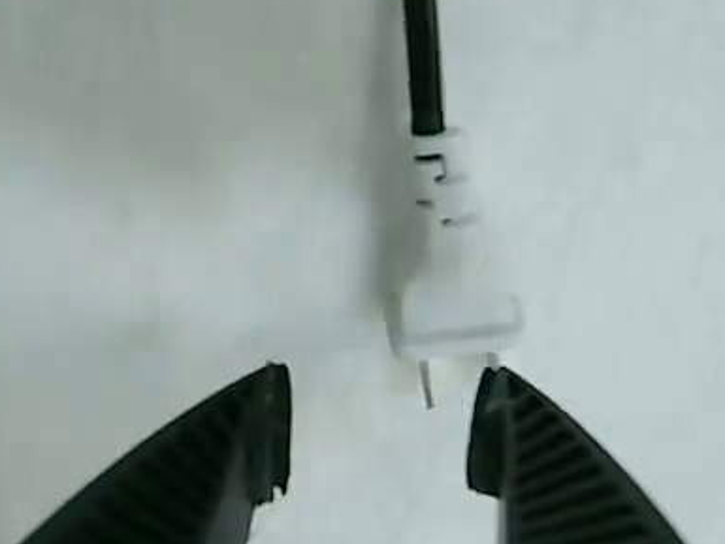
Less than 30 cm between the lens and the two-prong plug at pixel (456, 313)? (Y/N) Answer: Y
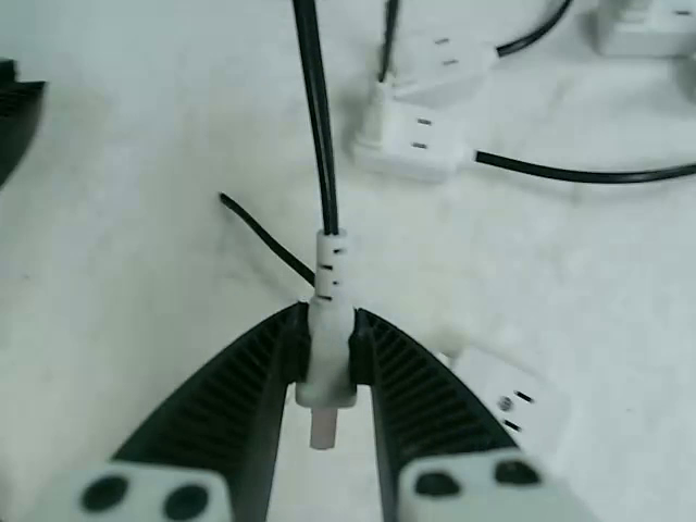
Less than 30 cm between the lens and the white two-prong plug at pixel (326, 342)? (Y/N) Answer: Y
